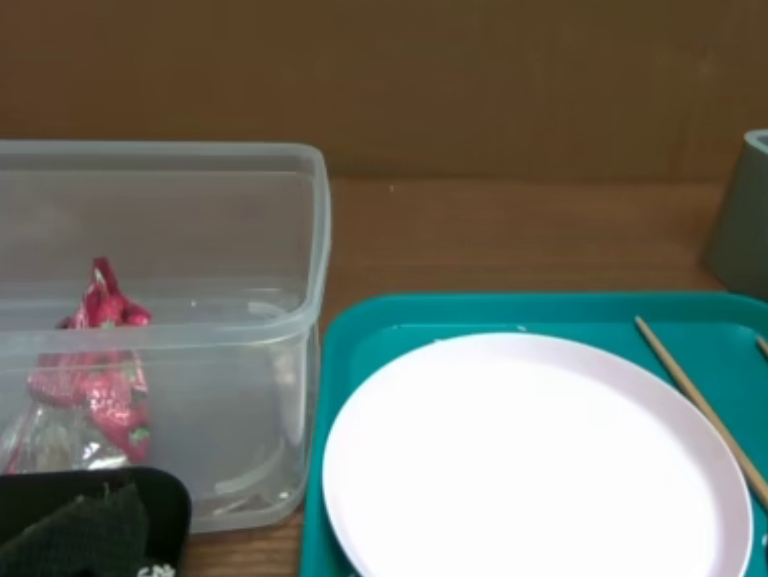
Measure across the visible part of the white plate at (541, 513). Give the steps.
Physical span: about 18.4 cm
Edges: (323, 486), (744, 486)
Span in the image = 744 - 323 = 421 px
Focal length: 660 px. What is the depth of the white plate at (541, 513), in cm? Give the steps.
Distance = focal length * physical span / span in the image = 660 * 18.4 / 421 = 28.8 cm
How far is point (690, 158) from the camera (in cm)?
64.0
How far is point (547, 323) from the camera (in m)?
0.421
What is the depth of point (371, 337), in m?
0.394
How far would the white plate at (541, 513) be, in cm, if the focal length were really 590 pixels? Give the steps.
Distance = focal length * physical span / span in the image = 590 * 18.4 / 421 = 25.8 cm
